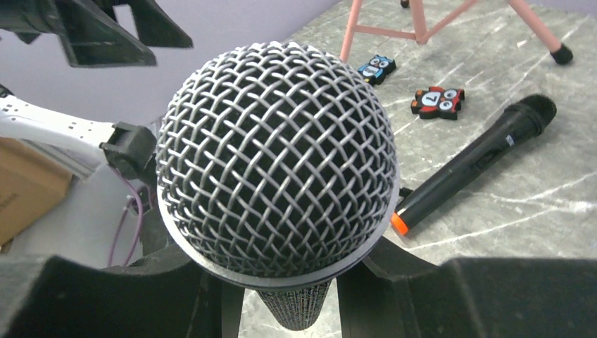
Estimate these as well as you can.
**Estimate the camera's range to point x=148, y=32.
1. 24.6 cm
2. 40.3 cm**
2

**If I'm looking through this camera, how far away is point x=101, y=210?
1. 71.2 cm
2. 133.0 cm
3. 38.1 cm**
1

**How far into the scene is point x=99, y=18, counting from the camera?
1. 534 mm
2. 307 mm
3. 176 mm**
2

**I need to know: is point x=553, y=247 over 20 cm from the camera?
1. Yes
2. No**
1

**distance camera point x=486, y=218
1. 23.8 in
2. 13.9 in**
2

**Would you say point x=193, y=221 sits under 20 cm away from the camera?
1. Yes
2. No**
1

